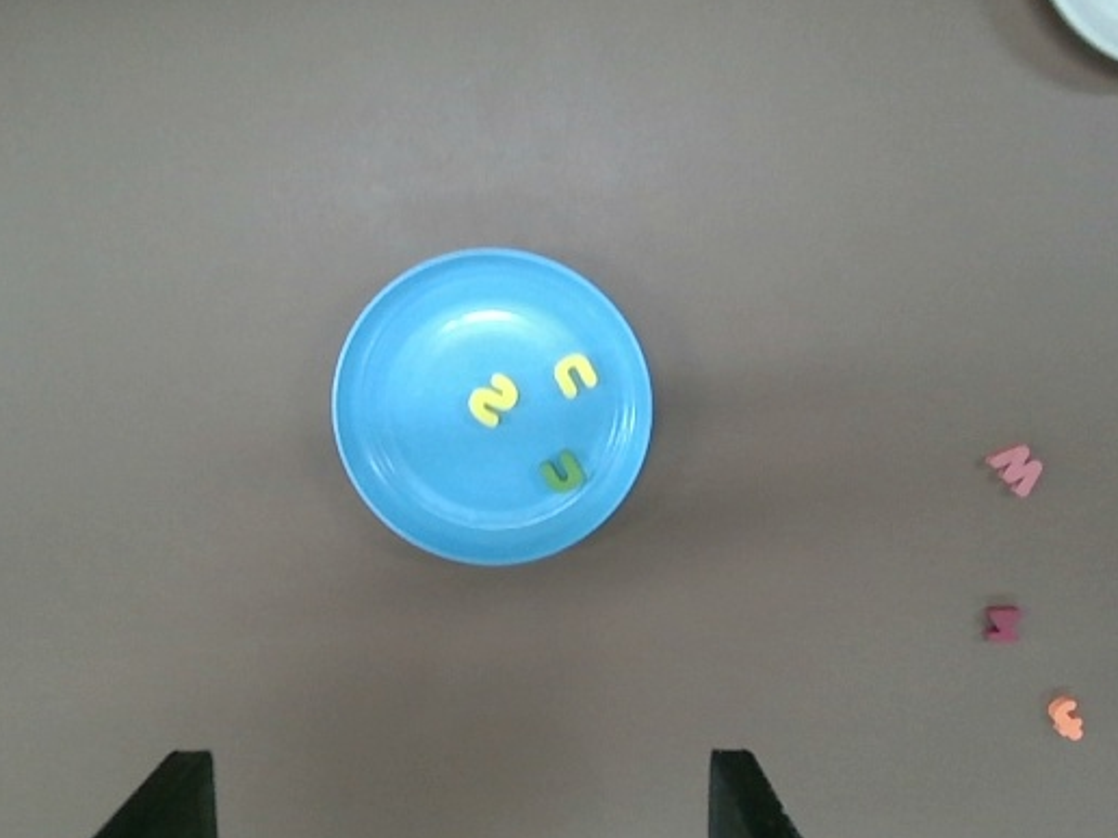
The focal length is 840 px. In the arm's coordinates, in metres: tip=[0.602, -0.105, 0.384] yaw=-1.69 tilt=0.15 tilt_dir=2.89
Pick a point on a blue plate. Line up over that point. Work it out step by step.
Blue plate: at (490, 382)
Where the gripper would land: (512, 406)
Error right in the picture ≈ -0.014 m
Error up in the picture ≈ 0.015 m
Picture right, in the arm's axes = (cos(yaw), sin(yaw)) = (cos(-1.69), sin(-1.69)) = (-0.119, -0.993)
Picture up, in the arm's axes = (-sin(yaw), cos(yaw)) = (0.993, -0.119)
Move = error right * picture right + error up * picture up = -0.014 * (-0.119, -0.993) + 0.015 * (0.993, -0.119) = (0.017, 0.012) m
Goal = tip + move = (0.602, -0.105) + (0.017, 0.012) = (0.619, -0.093) m
Length of the move = sqrt(0.017^2 + 0.012^2) = 0.021 m
Lined up to begin with (within 0.02 m)? 0.021 >= 0.02, so no
